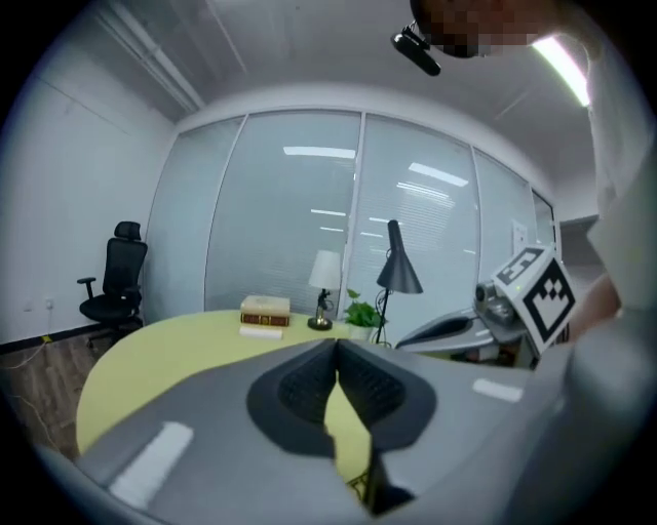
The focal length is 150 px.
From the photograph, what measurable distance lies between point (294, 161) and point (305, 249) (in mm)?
700

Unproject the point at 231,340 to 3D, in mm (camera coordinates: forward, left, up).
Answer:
(465, 363, -294)

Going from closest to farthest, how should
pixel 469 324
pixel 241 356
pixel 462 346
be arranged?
pixel 462 346, pixel 469 324, pixel 241 356

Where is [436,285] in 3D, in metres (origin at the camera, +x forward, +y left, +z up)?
(1.002, -0.772, -0.187)

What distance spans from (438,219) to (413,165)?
479 mm

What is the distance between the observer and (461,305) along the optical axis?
99.1cm

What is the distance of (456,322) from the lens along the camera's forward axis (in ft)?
0.493

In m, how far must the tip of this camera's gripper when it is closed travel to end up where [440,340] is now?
0.103

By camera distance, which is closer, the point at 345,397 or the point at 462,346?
the point at 462,346

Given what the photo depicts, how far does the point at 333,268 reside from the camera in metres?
0.735

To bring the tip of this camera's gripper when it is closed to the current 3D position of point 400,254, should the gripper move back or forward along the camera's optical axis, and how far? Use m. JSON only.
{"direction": "forward", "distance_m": 0.356}

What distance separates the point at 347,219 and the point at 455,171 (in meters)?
1.090

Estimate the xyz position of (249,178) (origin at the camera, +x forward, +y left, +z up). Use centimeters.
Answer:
(106.4, 65.1, 65.0)

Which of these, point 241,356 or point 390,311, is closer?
point 241,356

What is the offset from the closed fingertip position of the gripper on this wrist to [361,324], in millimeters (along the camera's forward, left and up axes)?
(467, -111, -201)

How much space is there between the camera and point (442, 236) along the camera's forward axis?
39.92 inches

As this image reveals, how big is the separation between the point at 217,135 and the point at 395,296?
221.5 centimetres

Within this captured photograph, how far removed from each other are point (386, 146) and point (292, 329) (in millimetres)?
1446

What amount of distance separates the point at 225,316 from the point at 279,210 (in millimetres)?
764

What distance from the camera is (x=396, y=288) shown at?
391mm

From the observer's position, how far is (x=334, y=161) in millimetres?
1044

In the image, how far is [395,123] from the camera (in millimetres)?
1048

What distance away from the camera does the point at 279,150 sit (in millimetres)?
1062

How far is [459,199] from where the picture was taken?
1.017m

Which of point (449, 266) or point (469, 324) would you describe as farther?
point (449, 266)

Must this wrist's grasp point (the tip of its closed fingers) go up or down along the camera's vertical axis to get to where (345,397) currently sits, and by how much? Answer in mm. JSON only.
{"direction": "down", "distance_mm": 284}

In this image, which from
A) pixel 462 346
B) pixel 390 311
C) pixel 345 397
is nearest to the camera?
pixel 462 346
